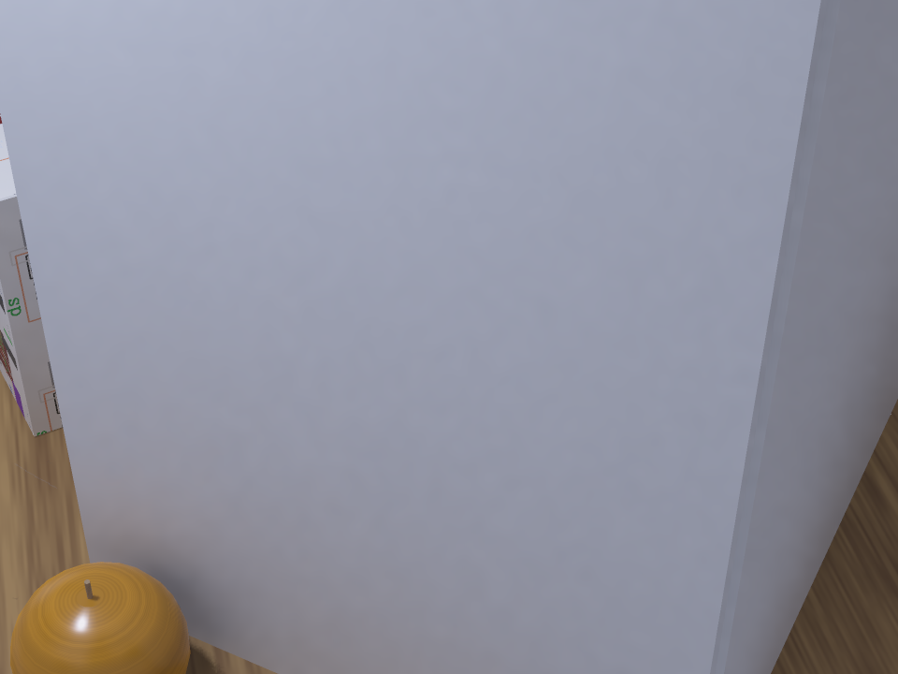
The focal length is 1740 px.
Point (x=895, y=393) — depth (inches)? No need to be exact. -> 37 inches
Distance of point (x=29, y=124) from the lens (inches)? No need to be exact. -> 26 inches
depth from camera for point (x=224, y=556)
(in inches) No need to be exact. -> 31 inches
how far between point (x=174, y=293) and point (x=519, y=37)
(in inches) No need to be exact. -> 8 inches
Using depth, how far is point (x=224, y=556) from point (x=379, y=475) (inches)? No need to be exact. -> 5 inches
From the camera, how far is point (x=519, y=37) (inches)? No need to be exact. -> 21 inches
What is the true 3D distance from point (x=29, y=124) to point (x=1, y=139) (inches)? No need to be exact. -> 9 inches
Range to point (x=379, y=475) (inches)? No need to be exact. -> 27 inches
